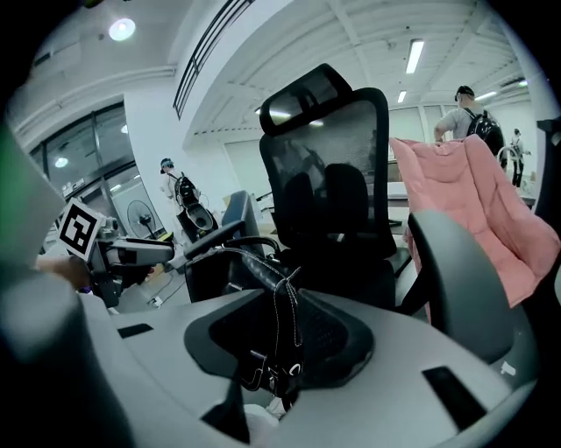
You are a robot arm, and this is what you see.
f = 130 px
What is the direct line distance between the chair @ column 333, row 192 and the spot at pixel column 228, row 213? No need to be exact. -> Around 595 millimeters.
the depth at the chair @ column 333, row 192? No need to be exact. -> Around 418 millimeters.
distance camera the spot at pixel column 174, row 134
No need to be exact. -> Around 2299 millimeters.
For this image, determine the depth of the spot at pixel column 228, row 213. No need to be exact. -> Around 752 millimeters.
